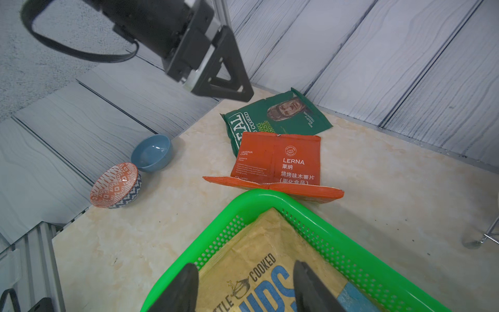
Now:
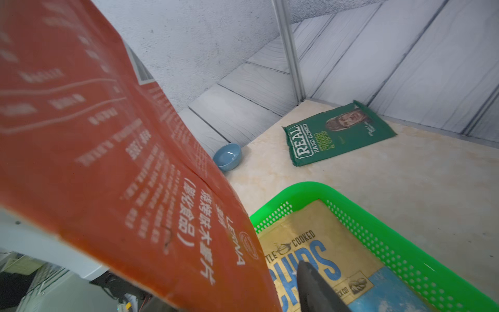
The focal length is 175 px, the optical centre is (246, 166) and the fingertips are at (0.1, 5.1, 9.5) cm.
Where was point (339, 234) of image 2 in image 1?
[299, 250]
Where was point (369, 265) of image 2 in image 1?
[334, 284]
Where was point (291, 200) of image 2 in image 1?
[242, 212]
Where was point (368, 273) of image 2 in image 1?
[334, 296]
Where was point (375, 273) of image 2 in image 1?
[341, 293]
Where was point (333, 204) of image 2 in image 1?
[288, 212]
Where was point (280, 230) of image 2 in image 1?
[232, 258]
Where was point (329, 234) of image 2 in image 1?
[289, 252]
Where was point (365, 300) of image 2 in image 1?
out of view
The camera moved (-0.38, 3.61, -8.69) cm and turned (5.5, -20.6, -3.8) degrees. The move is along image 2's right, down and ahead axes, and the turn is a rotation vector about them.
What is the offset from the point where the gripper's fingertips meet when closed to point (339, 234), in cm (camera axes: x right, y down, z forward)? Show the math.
Match in image 1: (299, 250)
Lens distortion: small
With the camera's turn undone = (299, 250) rotated by (-5.5, 20.6, 3.8) degrees = (378, 299)
Disparity in y = 299 - 234 = 65 px
Pixels from centre = 299 - 166 = 133 px
Depth = (focal length × move down - pixels from centre × move ahead) / disparity = (175 × 3.61 - 133 × (-8.69)) / 65 = (631.75 - (-1155.77)) / 65 = 1787.52 / 65 = 27.5 cm
Right of the camera ≈ 14.7 cm
Down from the camera ≈ 10.0 cm
Offset = (right, down, depth) - fingertips = (14.7, 10.0, 27.5) - (0.1, 5.1, 9.5) = (14.6, 4.9, 18.0) cm
Between the fingers? no
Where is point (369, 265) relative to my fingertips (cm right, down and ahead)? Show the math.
Match in image 1: (334, 284)
Lens distortion: small
With the camera's turn undone = (334, 284) rotated by (-5.5, 20.6, 3.8) degrees = (437, 366)
Disparity in y = 366 - 265 = 101 px
Pixels from centre = 366 - 166 = 200 px
Depth = (focal length × move down - pixels from centre × move ahead) / disparity = (175 × 3.61 - 200 × (-8.69)) / 101 = (631.75 - (-1738)) / 101 = 2369.75 / 101 = 23.5 cm
Right of the camera ≈ 16.6 cm
Down from the camera ≈ 12.4 cm
Offset = (right, down, depth) - fingertips = (16.6, 12.4, 23.5) - (0.1, 5.1, 9.5) = (16.5, 7.3, 14.0) cm
Between the fingers? no
